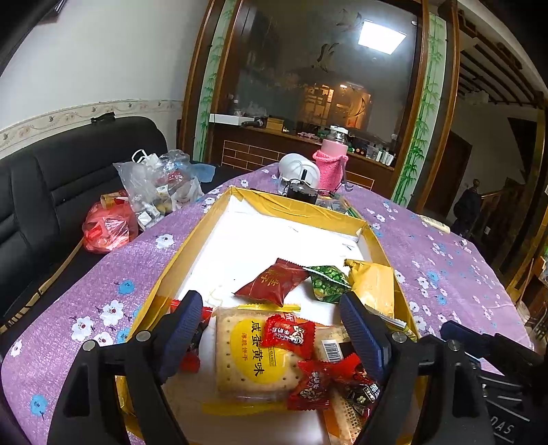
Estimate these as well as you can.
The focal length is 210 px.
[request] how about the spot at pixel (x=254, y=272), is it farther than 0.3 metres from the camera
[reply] no
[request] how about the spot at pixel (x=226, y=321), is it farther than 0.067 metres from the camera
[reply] yes
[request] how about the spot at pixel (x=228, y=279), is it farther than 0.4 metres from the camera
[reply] no
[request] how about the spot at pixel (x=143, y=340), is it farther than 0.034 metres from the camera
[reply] yes
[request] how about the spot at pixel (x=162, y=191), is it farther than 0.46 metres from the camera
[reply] yes
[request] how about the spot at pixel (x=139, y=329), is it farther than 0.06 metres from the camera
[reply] yes
